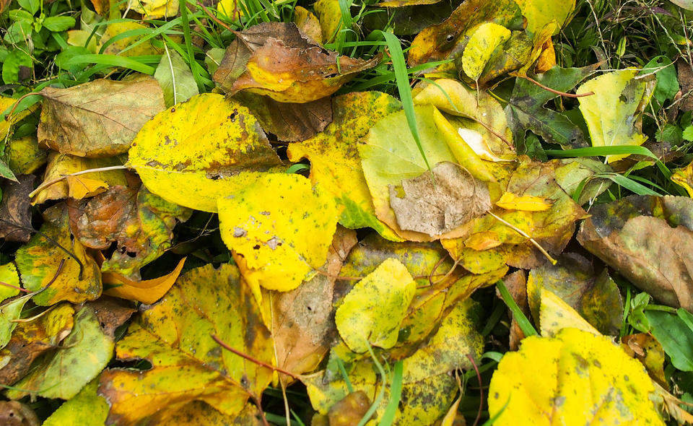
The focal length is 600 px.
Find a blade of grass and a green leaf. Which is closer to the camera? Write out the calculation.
Blade of grass: pixel (403, 86), depth ~ 26.0 cm
Green leaf: pixel (175, 79), depth ~ 29.8 cm
Compare the depths: 26.0 < 29.8
Closer to the camera: blade of grass
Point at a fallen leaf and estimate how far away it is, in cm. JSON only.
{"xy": [284, 64], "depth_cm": 27.6}
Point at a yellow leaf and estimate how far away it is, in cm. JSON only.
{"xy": [201, 151], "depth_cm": 27.0}
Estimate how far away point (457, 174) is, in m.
0.265
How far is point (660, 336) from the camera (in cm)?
25.8
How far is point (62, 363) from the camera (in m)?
0.253
